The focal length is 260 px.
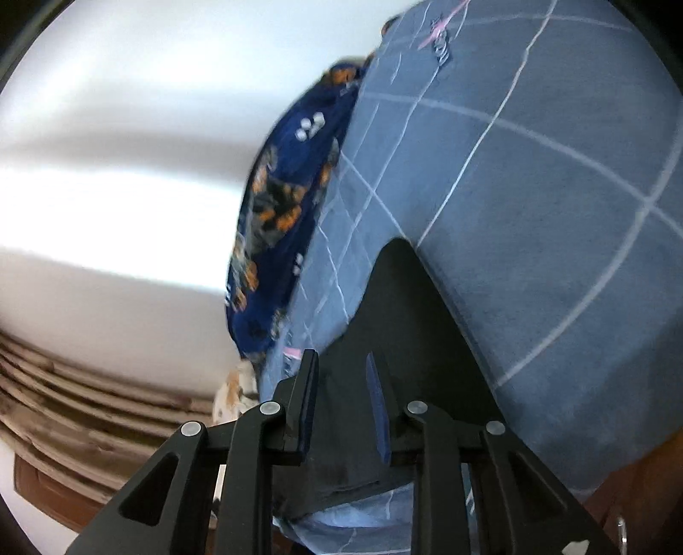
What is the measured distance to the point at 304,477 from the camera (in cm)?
30.5

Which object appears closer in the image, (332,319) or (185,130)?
(332,319)

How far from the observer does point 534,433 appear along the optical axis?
0.273ft

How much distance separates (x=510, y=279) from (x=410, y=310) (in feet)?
0.231

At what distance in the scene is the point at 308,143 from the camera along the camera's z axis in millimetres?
441

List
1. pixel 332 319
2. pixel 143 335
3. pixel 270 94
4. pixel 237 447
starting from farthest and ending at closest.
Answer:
1. pixel 143 335
2. pixel 270 94
3. pixel 332 319
4. pixel 237 447

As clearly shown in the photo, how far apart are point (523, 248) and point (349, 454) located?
0.229 metres

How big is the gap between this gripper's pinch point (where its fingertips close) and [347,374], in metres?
0.126

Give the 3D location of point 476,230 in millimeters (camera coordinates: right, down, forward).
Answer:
(84, -37, 145)

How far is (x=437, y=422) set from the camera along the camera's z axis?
68mm

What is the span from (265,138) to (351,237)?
1.337 feet

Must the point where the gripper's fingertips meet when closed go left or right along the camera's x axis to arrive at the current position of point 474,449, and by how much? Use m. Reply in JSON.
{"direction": "right", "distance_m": 0.039}

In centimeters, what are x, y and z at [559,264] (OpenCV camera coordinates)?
(10.2, -1.2, 9.1)

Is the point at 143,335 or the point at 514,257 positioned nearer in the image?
the point at 514,257

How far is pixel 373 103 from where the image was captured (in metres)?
0.333

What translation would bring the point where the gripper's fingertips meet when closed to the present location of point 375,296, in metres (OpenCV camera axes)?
(0.027, -0.032, 0.080)

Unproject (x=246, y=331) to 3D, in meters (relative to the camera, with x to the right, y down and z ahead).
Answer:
(-0.254, 0.109, 0.678)

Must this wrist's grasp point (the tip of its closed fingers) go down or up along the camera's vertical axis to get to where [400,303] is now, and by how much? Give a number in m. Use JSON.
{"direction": "up", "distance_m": 0.028}

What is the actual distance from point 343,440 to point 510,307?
206 mm

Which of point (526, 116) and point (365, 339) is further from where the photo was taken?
point (365, 339)

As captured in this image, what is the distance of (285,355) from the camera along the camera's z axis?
0.552 m

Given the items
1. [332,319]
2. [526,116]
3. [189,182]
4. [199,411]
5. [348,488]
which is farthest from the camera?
[199,411]

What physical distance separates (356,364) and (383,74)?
1.404ft

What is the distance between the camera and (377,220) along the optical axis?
0.270m

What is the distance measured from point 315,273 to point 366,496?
0.341 meters

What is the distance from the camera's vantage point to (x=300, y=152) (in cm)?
44.7

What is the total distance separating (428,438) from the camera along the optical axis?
0.062 m
